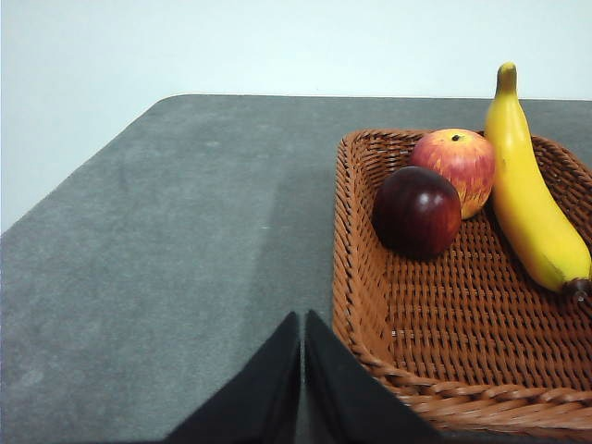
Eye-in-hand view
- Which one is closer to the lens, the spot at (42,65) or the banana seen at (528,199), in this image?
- The banana seen at (528,199)
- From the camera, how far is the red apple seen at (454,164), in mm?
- 325 millimeters
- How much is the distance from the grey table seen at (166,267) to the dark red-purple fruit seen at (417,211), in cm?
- 19.0 centimeters
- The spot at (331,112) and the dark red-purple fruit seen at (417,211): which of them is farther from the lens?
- The spot at (331,112)
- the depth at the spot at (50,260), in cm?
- 32.9 centimeters
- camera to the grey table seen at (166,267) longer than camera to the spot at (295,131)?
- No
